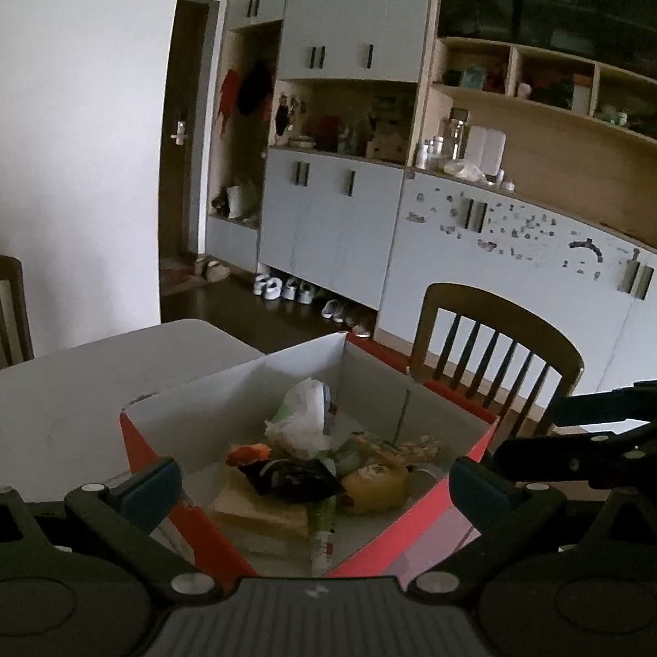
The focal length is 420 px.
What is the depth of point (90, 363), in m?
0.54
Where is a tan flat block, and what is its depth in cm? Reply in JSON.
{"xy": [264, 510], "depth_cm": 31.3}
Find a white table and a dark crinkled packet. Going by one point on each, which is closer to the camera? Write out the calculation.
White table: pixel (41, 391), depth ≈ 46.6 cm
Dark crinkled packet: pixel (293, 474), depth ≈ 32.3 cm
Depths: 32.3 < 46.6
Closer to the camera: dark crinkled packet
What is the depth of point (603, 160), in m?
1.42
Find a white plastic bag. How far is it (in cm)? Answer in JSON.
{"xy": [306, 416], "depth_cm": 35.6}
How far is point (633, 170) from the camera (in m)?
1.34
